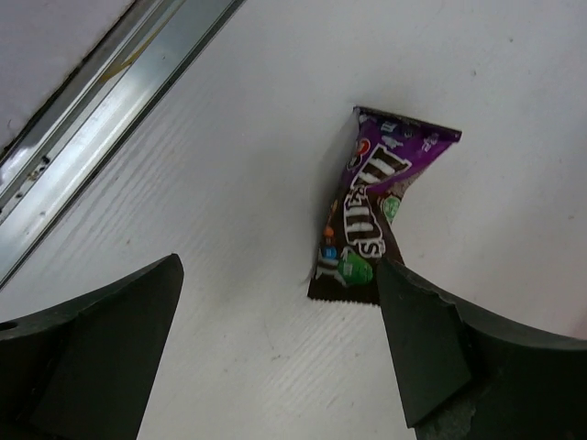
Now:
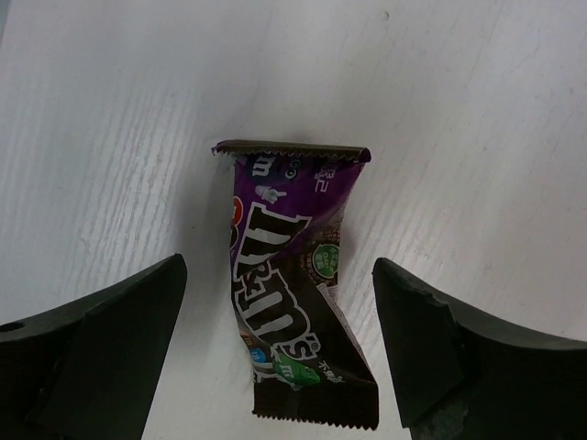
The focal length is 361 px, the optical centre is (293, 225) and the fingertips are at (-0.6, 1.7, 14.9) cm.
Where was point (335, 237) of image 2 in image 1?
[401, 194]
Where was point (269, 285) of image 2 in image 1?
[364, 202]
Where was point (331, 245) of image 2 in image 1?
[396, 198]
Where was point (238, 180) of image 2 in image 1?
[369, 129]
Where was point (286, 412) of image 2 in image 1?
[336, 299]
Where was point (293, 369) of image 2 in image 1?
[354, 268]
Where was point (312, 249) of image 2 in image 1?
[385, 197]
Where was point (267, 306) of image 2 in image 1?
[359, 214]
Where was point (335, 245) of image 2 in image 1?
[398, 199]
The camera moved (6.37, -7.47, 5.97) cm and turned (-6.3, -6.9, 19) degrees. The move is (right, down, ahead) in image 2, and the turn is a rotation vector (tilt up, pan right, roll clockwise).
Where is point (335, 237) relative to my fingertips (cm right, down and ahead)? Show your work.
Same point in image 1: (401, 194)
Lens distortion: small
With the camera's turn undone = (401, 194) rotated by (6.3, 6.9, -19) degrees = (428, 109)
Parallax in y = 109 − 237 = -128 px
Pixels from centre = 109 − 225 = -116 px
Depth = (focal length × move down − pixels from centre × move ahead) ÷ parallax = (361 × (-7.47) − (-116) × 5.97) ÷ (-128) = (-2696.67 − (-692.52)) ÷ (-128) = -2004.15 ÷ (-128) = 15.7 cm
Right of the camera = (x − centre x) × depth ÷ focal length = (335 − 293) × 15.7 ÷ 361 = 1.8 cm
Down from the camera = (y − centre y) × depth ÷ focal length = (237 − 225) × 15.7 ÷ 361 = 0.5 cm
From the fingertips = (right, down, depth) − fingertips = (1.8, 0.5, 15.7) − (-0.6, 1.7, 14.9) = (2.4, -1.2, 0.8) cm
Between the fingers? maybe
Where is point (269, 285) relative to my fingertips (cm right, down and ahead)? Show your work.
Same point in image 1: (364, 202)
Lens distortion: small
With the camera's turn undone = (364, 202) rotated by (6.3, 6.9, -19) degrees = (393, 131)
Parallax in y = 131 − 285 = -154 px
Pixels from centre = 131 − 225 = -94 px
Depth = (focal length × move down − pixels from centre × move ahead) ÷ parallax = (361 × (-7.47) − (-94) × 5.97) ÷ (-154) = (-2696.67 − (-561.18)) ÷ (-154) = -2135.49 ÷ (-154) = 13.9 cm
Right of the camera = (x − centre x) × depth ÷ focal length = (269 − 293) × 13.9 ÷ 361 = -0.9 cm
Down from the camera = (y − centre y) × depth ÷ focal length = (285 − 225) × 13.9 ÷ 361 = 2.3 cm
From the fingertips = (right, down, depth) − fingertips = (-0.9, 2.3, 13.9) − (-0.6, 1.7, 14.9) = (-0.3, 0.6, -1.0) cm
Between the fingers? yes
